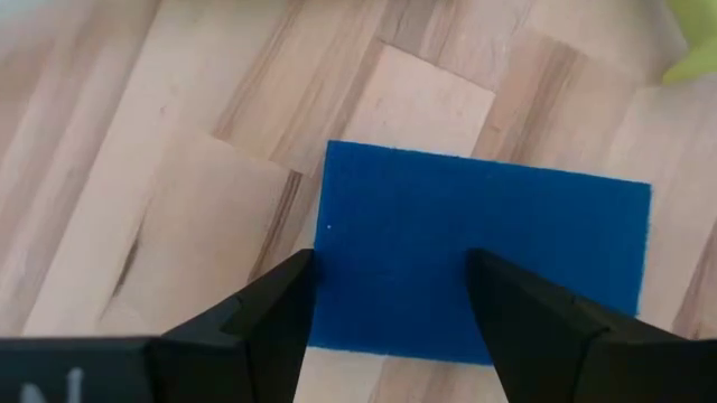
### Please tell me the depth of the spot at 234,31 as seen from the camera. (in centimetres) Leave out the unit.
11.6

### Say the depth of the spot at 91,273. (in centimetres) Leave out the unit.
11.4

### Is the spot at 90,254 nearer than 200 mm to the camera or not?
yes

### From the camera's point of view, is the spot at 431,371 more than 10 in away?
no

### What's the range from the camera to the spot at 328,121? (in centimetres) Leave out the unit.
11.9

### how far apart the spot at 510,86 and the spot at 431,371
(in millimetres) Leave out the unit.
100

